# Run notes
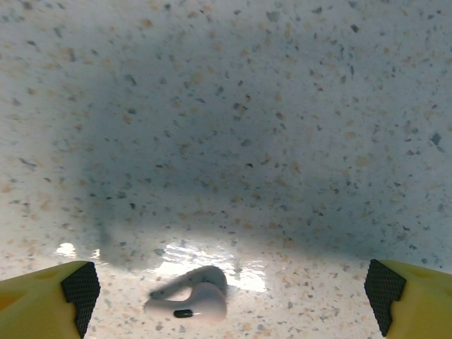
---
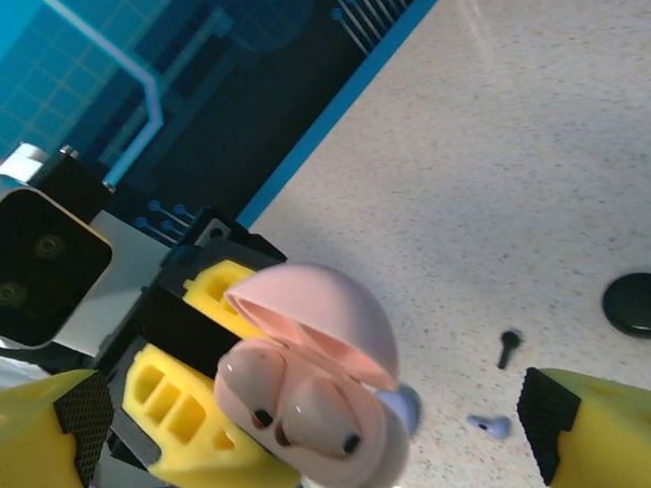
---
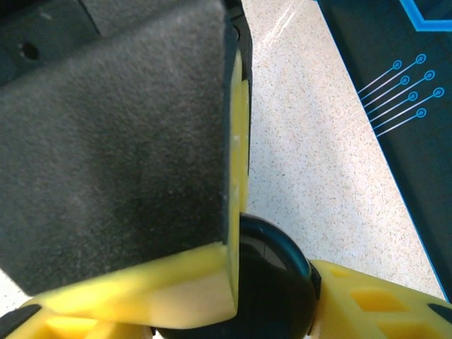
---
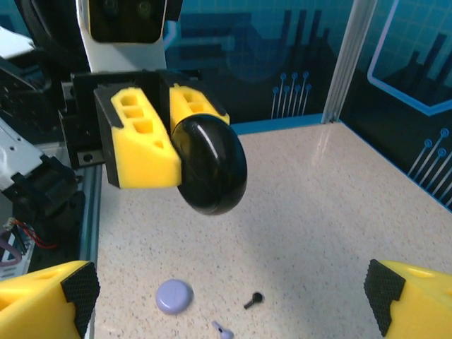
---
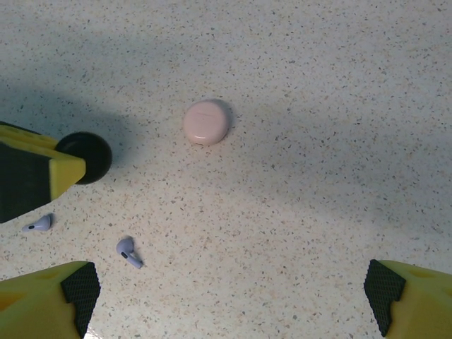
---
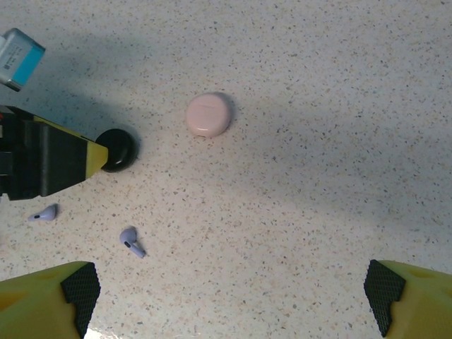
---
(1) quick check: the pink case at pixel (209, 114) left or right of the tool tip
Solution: left
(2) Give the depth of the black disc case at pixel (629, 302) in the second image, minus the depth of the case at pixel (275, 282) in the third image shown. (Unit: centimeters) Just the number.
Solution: 23.6
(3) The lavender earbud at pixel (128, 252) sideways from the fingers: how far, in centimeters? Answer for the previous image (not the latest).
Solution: left 9.9
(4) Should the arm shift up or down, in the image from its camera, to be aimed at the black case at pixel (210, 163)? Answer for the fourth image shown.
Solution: up
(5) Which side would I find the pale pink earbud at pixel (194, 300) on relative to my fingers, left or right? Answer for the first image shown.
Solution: left
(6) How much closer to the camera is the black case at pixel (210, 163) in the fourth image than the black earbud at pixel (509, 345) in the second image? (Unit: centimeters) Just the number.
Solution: 23.5
